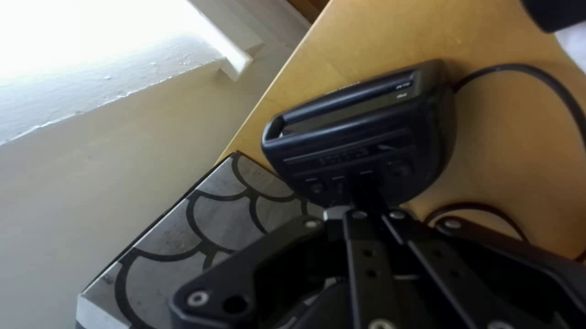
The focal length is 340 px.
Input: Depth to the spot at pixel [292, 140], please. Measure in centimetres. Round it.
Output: Approximately 16 cm.
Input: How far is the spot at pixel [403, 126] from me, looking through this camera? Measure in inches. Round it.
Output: 5 in from the camera.
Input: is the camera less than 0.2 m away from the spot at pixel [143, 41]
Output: Nope
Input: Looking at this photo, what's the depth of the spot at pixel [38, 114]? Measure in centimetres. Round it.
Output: That's 28 cm.
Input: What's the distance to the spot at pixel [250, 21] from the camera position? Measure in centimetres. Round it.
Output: The camera is 73 cm from the spot at pixel [250, 21].
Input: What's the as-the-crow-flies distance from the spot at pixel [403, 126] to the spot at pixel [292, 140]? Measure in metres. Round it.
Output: Close to 0.05 m.
